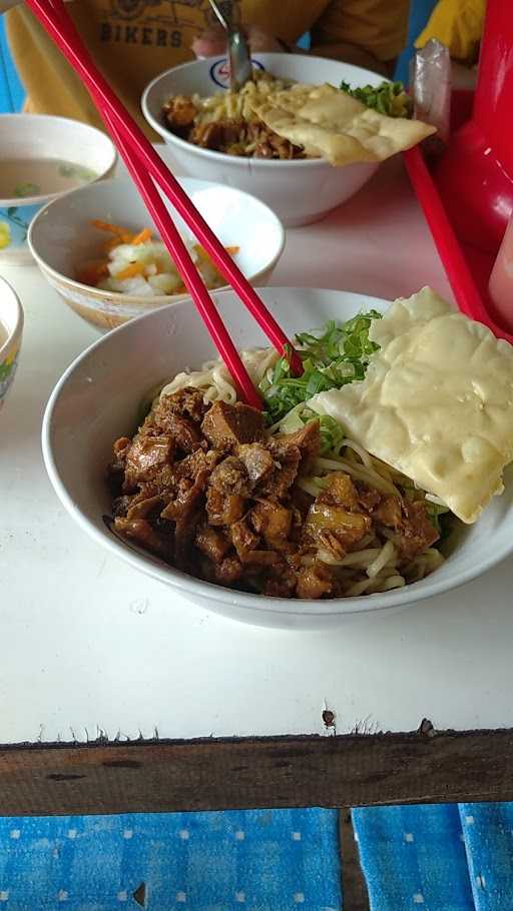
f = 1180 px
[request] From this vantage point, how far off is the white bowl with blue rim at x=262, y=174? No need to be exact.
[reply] approximately 627 mm
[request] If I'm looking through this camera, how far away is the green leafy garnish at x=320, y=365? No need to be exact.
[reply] approximately 489 mm
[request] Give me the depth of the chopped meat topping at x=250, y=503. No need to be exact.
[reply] approximately 444 mm
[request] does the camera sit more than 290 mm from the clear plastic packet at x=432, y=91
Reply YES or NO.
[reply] YES
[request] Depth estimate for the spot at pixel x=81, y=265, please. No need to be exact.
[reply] approximately 599 mm
